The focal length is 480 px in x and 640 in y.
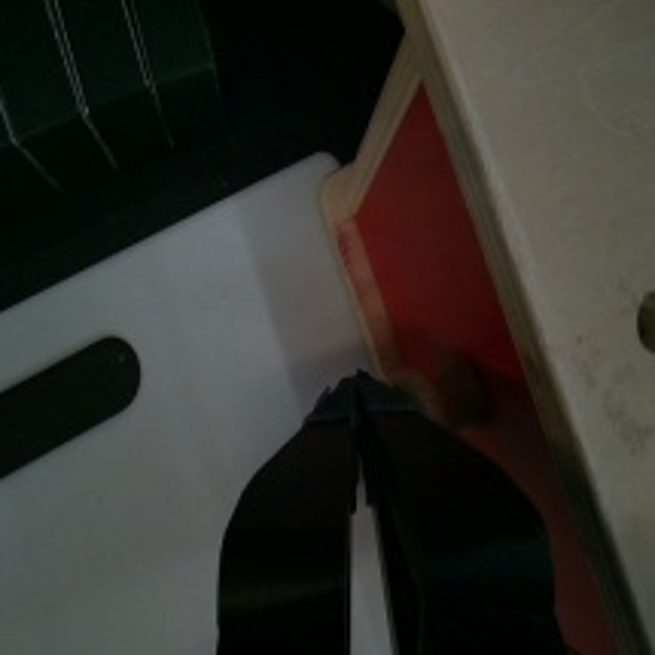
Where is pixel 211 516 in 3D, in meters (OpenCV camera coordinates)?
(-0.048, 0.058, 0.195)

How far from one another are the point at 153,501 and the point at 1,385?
0.228 ft

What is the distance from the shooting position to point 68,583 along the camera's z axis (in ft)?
0.611

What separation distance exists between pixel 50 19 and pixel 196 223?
0.073 meters

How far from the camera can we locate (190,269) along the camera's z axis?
0.666ft

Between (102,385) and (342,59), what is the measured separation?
15.0cm

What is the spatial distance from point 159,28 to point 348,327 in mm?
112

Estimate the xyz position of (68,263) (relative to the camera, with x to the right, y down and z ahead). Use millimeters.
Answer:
(-108, -20, 198)

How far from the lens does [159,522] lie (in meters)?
0.192

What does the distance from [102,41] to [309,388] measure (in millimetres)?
124

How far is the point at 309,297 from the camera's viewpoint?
8.17 inches

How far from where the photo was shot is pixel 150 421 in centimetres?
19.6

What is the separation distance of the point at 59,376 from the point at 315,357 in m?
0.105

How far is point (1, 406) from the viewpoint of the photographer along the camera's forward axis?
0.189 metres

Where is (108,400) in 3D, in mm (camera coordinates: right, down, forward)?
(-90, 22, 194)

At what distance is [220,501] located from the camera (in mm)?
196

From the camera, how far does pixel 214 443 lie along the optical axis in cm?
19.8

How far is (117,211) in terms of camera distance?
20.2cm
